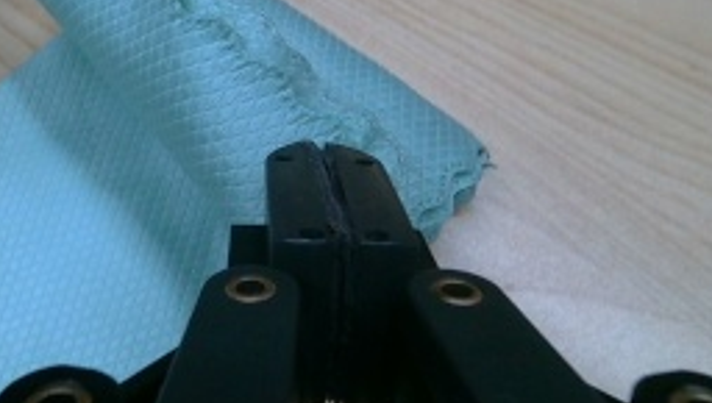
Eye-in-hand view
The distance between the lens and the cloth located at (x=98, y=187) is 15.9 centimetres.
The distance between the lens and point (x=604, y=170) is 17.4 centimetres.
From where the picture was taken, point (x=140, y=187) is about 15.9 centimetres away.
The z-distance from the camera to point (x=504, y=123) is 17.8 centimetres.
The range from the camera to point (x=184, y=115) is 11.1 centimetres.
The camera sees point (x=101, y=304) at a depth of 14.5 centimetres.
